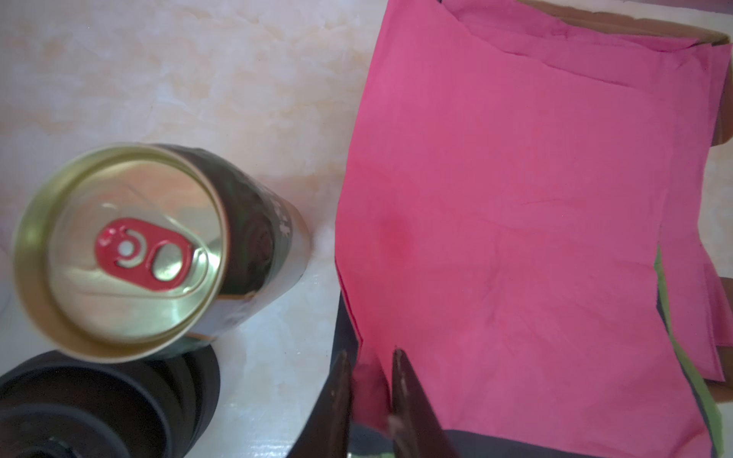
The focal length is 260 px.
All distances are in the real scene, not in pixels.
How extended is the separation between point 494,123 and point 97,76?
0.274 m

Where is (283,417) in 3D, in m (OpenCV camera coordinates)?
(-0.059, 0.128, 0.175)

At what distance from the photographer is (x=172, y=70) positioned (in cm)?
18.7

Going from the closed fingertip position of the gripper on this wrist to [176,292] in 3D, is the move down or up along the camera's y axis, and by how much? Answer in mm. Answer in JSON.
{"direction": "up", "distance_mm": 31}

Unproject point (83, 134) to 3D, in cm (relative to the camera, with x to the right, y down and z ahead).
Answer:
(-20.0, -5.4, 17.9)

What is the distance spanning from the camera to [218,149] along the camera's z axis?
186mm

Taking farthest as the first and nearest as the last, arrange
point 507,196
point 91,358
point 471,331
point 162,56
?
point 162,56, point 507,196, point 471,331, point 91,358

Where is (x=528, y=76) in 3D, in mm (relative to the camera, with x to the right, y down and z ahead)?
(100, -84, 162)

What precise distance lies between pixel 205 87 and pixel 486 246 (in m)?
0.218

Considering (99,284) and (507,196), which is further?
(507,196)

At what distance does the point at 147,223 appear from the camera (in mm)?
70

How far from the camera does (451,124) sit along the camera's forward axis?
0.148 meters

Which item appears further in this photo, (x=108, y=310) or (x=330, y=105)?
(x=330, y=105)

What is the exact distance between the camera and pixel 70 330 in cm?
6.8

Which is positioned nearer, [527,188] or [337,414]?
[337,414]

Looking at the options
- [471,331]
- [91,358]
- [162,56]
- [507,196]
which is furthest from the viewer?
[162,56]

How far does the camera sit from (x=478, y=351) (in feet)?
0.427

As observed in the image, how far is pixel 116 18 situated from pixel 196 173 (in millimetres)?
217

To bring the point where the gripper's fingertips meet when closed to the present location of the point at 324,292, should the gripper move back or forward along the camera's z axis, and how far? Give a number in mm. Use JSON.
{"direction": "forward", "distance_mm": 90}

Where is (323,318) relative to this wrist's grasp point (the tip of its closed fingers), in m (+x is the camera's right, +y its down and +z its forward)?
(-0.032, 0.017, 0.088)

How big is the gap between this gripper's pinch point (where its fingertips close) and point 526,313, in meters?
0.098

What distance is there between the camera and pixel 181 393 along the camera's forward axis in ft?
0.455

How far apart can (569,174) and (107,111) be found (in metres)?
0.313

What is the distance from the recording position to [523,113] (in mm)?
159

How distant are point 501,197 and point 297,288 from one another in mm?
145

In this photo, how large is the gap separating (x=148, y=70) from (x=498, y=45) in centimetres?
24.3

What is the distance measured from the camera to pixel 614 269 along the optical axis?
154 mm
